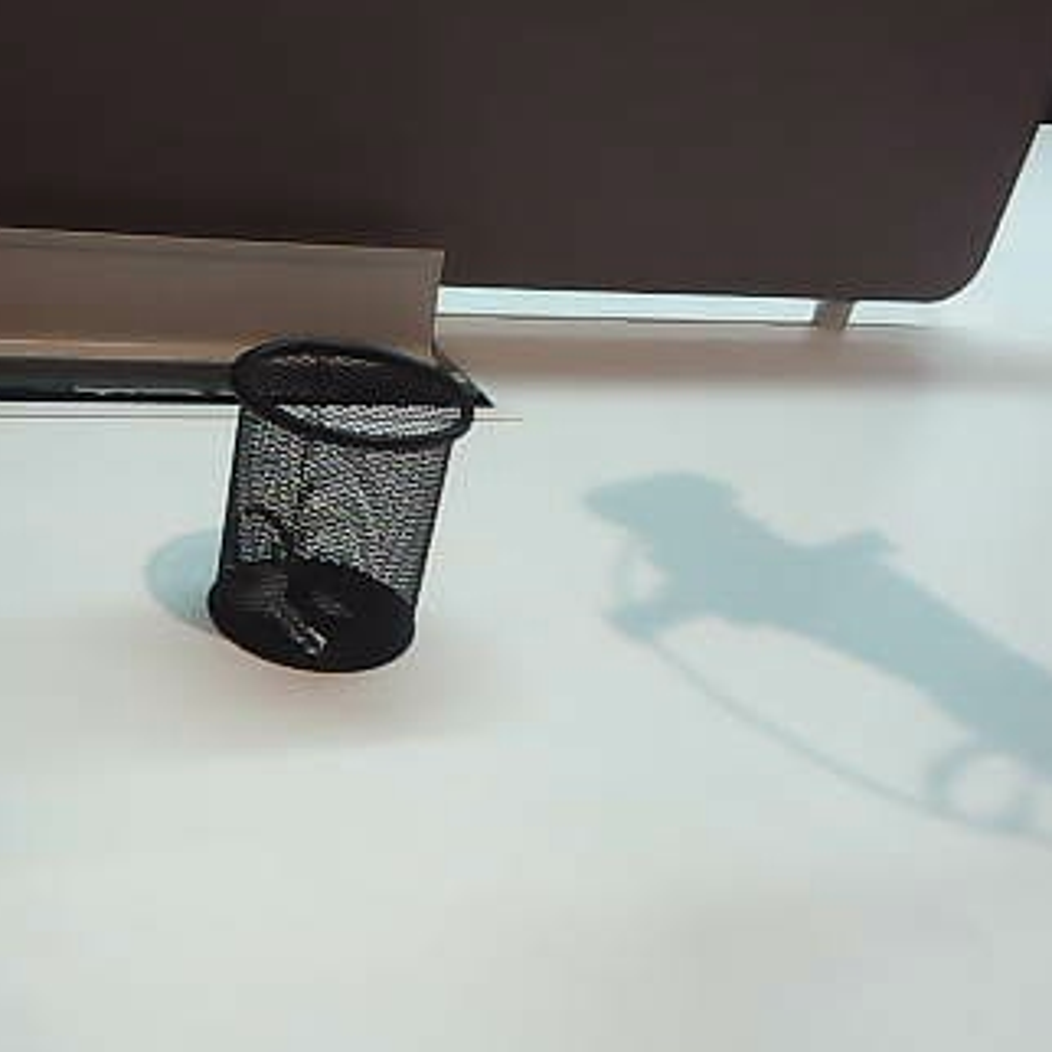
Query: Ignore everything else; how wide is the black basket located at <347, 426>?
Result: It's about 0.076 m across.
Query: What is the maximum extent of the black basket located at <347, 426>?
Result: I make the black basket located at <347, 426> about 0.124 m.
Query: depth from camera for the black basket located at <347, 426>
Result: Looks like 0.540 m.
